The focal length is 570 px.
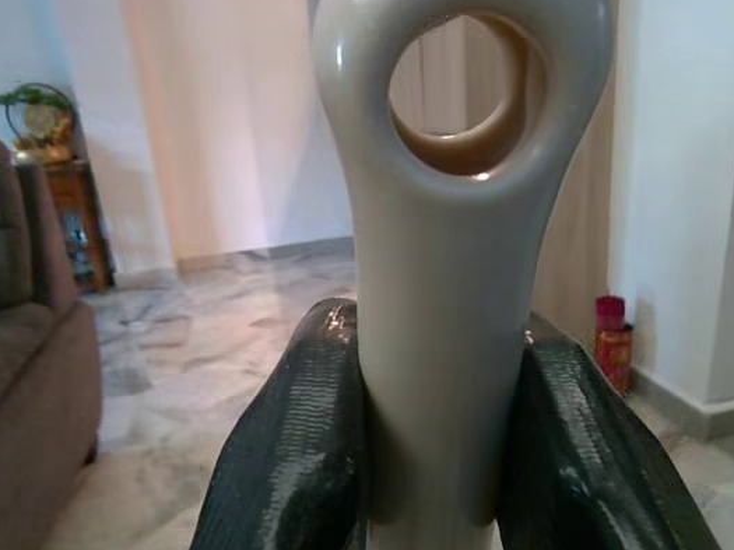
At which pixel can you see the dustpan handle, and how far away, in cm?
(457, 286), 6.1 cm

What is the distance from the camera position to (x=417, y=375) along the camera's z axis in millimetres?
66

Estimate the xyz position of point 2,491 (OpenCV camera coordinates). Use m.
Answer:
(-0.606, 0.361, 0.958)

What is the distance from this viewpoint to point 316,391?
6.4 cm

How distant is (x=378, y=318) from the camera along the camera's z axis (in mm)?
66

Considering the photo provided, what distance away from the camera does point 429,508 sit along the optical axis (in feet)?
0.25

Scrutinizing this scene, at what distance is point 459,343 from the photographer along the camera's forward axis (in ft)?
0.21

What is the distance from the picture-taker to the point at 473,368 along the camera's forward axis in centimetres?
6.6

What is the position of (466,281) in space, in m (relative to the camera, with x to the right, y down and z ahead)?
(0.011, 0.001, 0.061)

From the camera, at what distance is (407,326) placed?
6.4 cm

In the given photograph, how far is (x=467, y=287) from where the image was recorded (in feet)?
0.20
